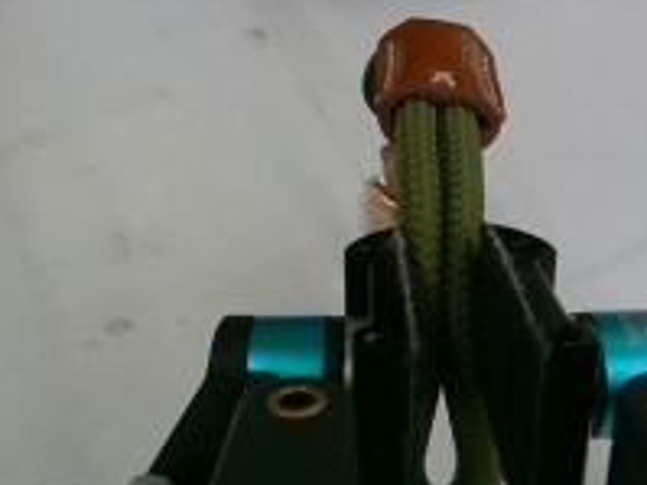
Query: Find the brown leather wrap. Give the pixel, then the depth in centimeters.
Result: column 430, row 69, 10.6 cm
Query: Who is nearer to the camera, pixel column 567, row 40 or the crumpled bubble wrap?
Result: Crumpled bubble wrap not visible
Query: Measure pixel column 258, row 180 to pixel column 125, row 196, straight line. Report lengths in centimeters.
Result: 5.0 cm
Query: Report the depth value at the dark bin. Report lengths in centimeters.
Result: Not in frame
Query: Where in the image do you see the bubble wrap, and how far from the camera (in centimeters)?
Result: Not in the image
